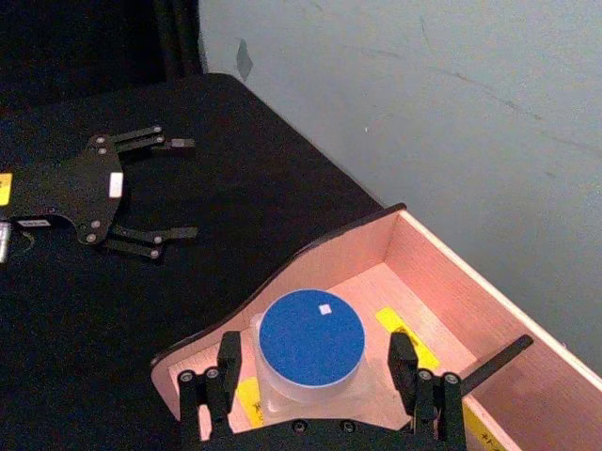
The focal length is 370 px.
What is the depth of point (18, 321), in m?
0.332
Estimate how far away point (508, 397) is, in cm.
22.4
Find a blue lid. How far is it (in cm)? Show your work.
Pixel: (311, 339)
Edges: (259, 338), (364, 338)
Size in pixels = 364 - 259 = 105 px
True size ≈ 4.9 cm
Distance = focal length × true size / size in pixels = 370 × 4.9 / 105 = 17.3 cm
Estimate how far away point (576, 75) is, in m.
0.240
